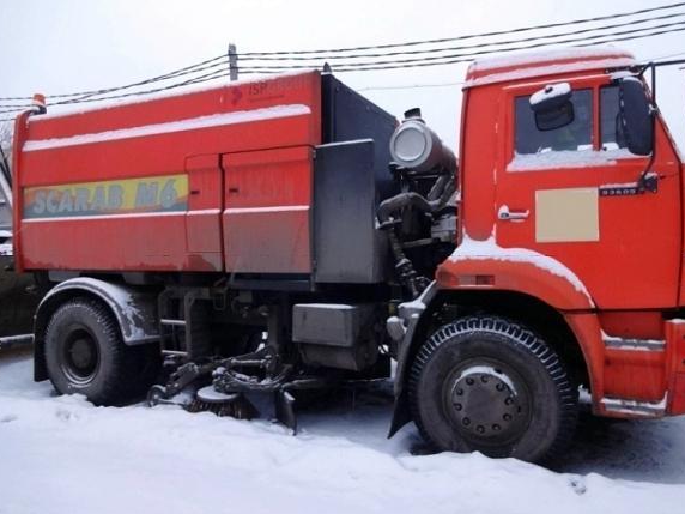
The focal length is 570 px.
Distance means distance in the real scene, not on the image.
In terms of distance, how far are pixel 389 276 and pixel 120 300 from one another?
2.52 m

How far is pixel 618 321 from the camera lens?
11.3 feet

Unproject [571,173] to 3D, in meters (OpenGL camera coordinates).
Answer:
(1.38, 0.50, -3.46)

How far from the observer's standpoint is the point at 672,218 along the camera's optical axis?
3.25m

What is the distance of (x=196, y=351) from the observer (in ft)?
16.9

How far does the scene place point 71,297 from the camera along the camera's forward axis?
18.4ft

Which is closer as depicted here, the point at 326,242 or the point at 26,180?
the point at 326,242

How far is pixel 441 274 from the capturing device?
3.77 m

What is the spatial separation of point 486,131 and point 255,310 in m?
2.48

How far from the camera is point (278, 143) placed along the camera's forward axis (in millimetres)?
4379

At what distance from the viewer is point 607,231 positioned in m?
3.39

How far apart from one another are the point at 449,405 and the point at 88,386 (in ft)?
11.5

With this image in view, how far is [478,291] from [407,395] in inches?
34.4

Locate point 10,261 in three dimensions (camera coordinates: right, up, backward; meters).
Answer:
(-3.88, -0.06, -6.70)

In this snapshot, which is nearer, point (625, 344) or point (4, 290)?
point (625, 344)

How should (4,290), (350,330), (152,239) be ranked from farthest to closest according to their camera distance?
(4,290) > (152,239) > (350,330)

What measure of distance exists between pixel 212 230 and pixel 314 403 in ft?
6.39

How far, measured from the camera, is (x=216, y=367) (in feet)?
16.2

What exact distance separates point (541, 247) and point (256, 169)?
7.23ft

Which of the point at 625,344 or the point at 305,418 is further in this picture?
the point at 305,418

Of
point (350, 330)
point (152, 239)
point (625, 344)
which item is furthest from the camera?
point (152, 239)

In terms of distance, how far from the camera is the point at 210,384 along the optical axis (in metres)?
5.33

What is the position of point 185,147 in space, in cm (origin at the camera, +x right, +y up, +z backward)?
(-132, 91, -479)
